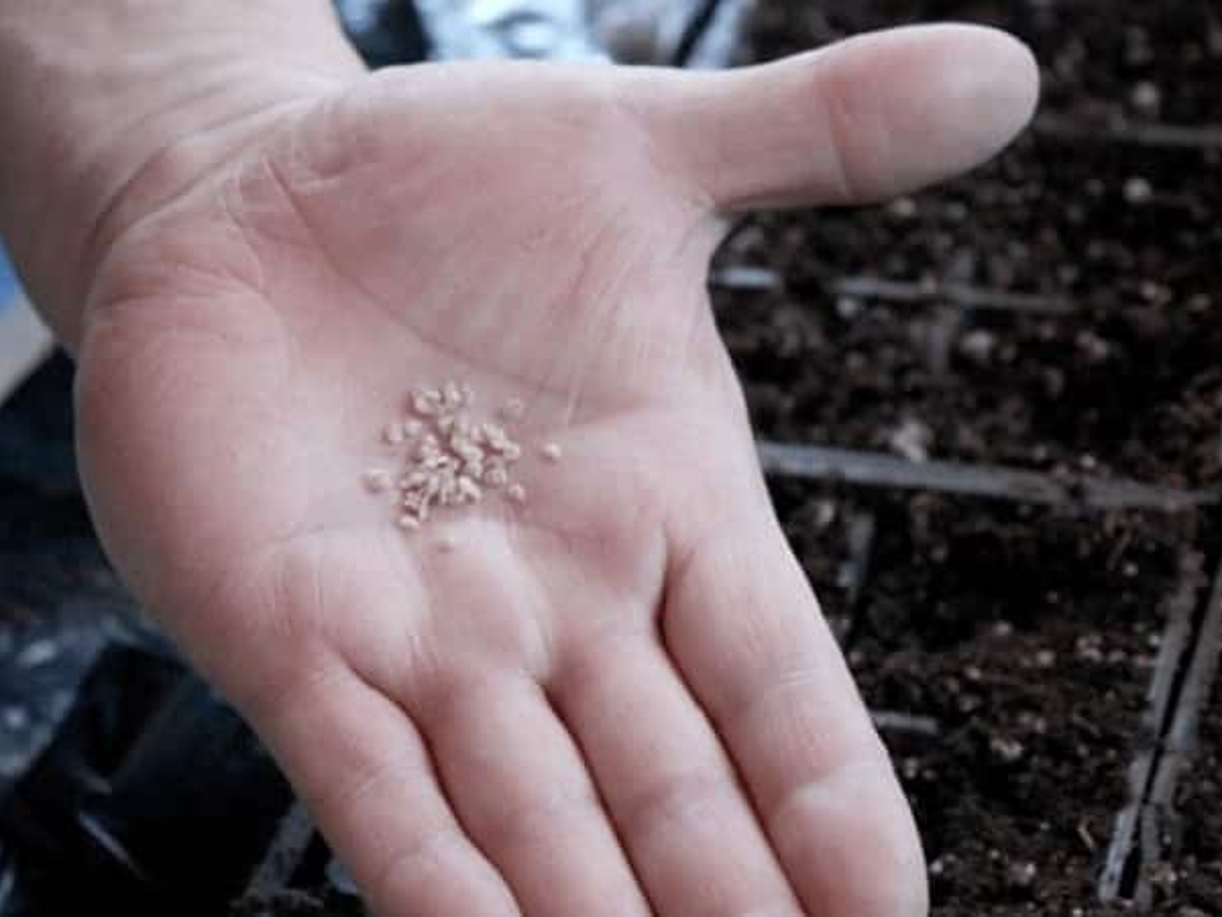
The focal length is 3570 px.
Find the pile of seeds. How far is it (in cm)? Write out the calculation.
Pixel: (449, 455)
Opposite edges: (369, 490), (522, 412)
Apparent size = sqrt((522 - 369)^2 + (490 - 412)^2) = 172 px
True size ≈ 2.7 cm
Depth = focal length * true size / apparent size = 3570 * 2.7 / 172 = 56.0 cm
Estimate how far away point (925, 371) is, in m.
0.69
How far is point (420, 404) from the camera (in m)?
0.57
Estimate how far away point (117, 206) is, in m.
0.61
